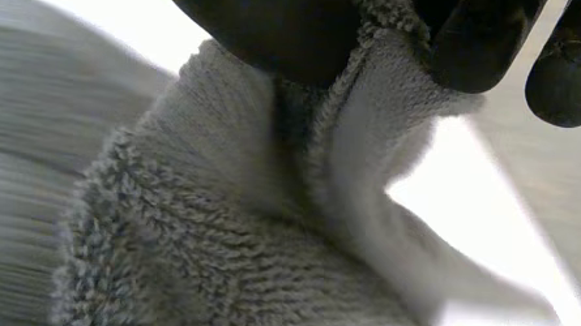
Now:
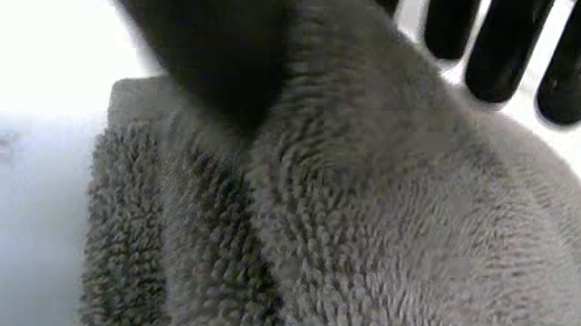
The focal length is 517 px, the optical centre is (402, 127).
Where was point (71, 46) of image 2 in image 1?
out of view
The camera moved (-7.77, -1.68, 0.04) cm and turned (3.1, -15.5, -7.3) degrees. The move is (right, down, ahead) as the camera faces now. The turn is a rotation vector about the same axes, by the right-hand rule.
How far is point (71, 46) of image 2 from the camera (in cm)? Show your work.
Same point in image 1: out of view, so can't triangulate
Depth by eye ≈ 31.6 cm
